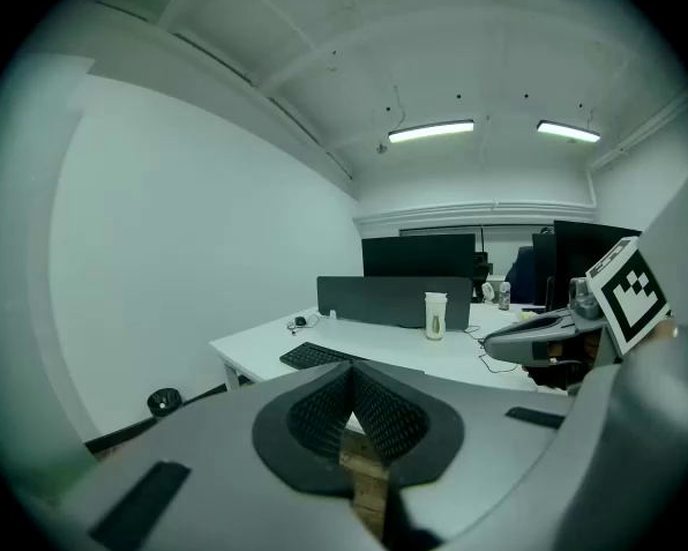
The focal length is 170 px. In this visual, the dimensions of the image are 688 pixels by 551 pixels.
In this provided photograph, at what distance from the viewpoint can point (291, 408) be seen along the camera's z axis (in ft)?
0.194

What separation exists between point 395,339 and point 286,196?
2037 mm

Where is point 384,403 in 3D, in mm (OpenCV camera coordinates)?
(20, 63, 73)

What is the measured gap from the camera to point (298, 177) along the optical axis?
2.211 m

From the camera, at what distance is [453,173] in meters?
2.830

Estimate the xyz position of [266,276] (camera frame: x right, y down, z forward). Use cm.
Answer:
(-80.3, 1.1, 171.4)

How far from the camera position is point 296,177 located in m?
2.177

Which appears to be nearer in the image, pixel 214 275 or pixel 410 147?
pixel 214 275

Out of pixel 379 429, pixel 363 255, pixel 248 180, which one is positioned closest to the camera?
pixel 379 429

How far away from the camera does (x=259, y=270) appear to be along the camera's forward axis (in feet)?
5.390

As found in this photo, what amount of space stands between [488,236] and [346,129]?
3462 millimetres

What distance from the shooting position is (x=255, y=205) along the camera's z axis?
1.614 m

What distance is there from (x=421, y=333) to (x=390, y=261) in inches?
16.55

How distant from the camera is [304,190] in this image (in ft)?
7.578

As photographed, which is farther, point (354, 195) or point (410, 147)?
point (354, 195)

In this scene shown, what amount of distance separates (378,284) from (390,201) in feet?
10.671

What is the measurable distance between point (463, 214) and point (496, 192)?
79.4 centimetres

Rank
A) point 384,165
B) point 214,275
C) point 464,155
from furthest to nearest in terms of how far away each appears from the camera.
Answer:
1. point 384,165
2. point 464,155
3. point 214,275

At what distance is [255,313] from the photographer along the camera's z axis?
1.570 meters

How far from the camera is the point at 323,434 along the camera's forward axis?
0.073 meters

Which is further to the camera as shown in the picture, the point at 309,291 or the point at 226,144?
the point at 309,291

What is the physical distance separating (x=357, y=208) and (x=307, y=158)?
175.9cm

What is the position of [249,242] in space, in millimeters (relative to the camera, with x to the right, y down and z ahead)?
(-908, -325, 1558)
